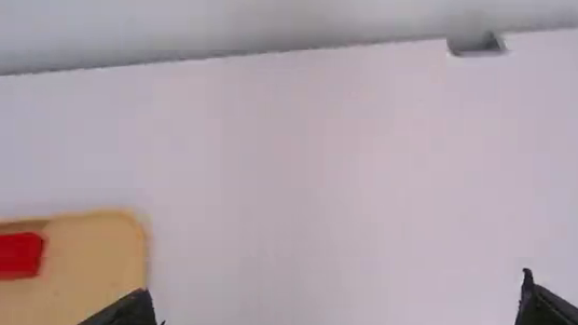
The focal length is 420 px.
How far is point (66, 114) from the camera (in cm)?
42.1
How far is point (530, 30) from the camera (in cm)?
52.2
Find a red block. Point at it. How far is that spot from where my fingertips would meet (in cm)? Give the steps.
Where the fingertips would meet: at (337, 310), depth ~ 9.5 cm
Red block: at (10, 256), depth ~ 32.2 cm
Ahead = object depth - fingertip depth = 32.2 - 9.5 = 22.7 cm
Right of the fingertips ~ -25.2 cm
Down from the fingertips ~ 4.2 cm
Total distance = sqrt(ahead**2 + right**2 + down**2) = sqrt(22.7**2 + (-25.2)**2 + 4.2**2) = 34.2 cm
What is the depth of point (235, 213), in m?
0.37
